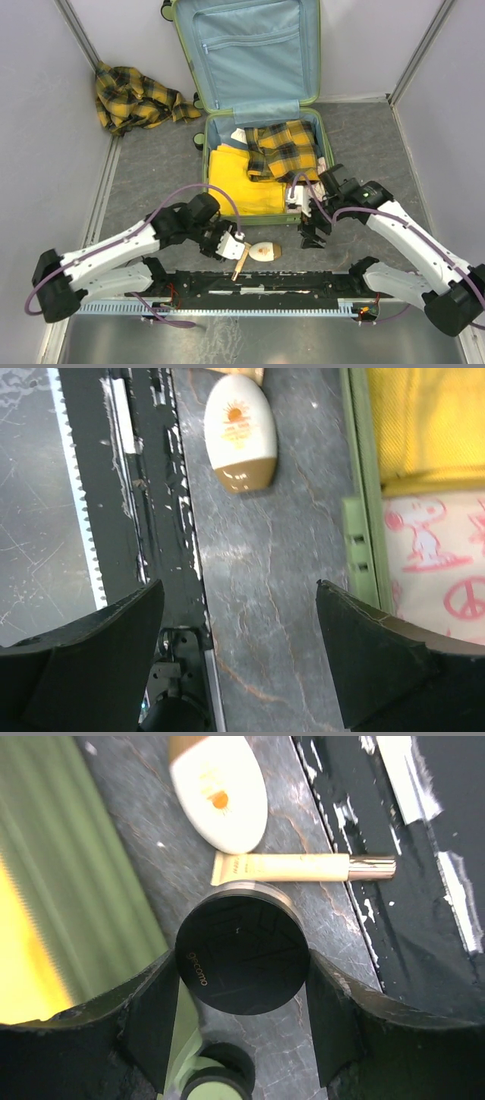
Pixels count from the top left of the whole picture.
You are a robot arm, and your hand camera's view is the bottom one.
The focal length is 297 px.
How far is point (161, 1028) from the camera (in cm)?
10.9
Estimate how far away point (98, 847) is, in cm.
18.9
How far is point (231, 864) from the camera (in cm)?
21.8
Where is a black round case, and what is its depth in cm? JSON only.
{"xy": [243, 948], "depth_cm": 13.1}
